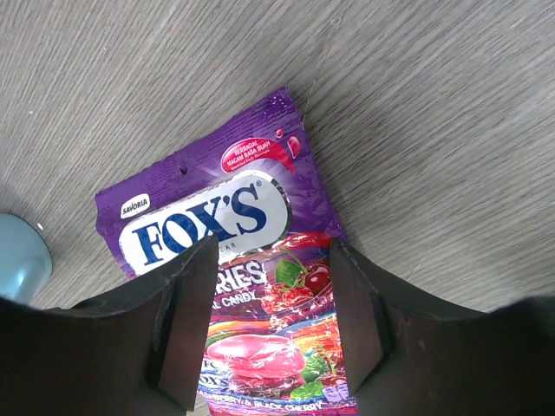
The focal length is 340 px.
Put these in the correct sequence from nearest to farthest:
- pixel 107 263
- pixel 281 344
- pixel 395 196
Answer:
pixel 395 196 → pixel 281 344 → pixel 107 263

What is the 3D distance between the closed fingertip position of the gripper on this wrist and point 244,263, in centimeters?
1.5

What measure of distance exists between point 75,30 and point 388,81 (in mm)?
148

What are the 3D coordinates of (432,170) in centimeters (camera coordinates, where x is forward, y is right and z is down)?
(13.4, 6.1, -1.5)

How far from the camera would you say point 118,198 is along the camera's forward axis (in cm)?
18.8

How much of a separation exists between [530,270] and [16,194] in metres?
0.295

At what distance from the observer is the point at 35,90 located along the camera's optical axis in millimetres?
185

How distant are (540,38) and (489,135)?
0.106 ft

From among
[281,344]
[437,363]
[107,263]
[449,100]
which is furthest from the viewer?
[107,263]

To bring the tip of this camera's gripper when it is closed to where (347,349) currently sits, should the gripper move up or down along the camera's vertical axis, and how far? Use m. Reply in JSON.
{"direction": "down", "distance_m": 0.031}

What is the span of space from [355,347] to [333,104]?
3.58 inches

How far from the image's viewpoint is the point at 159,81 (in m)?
0.158

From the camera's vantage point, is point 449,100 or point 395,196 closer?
point 449,100

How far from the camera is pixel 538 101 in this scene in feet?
0.375

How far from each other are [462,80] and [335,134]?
1.94 inches

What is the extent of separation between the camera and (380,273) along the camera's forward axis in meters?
0.102

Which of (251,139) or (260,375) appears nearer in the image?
(251,139)

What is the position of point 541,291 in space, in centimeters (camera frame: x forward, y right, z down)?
(14.0, 10.9, 3.5)

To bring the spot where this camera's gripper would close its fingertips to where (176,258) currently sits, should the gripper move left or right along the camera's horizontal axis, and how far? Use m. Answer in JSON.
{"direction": "left", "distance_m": 0.032}

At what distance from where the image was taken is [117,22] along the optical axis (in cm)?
15.3

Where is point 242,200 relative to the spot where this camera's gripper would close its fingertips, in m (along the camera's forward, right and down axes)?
(-0.004, -0.013, -0.021)

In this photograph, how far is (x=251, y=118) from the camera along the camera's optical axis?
0.467 feet

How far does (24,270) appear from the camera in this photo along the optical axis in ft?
0.707

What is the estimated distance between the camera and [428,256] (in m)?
0.149

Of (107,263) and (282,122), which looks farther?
(107,263)

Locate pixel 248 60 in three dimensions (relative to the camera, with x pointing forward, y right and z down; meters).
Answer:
(0.140, -0.013, -0.061)

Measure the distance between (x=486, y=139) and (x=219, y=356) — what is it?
0.525 ft
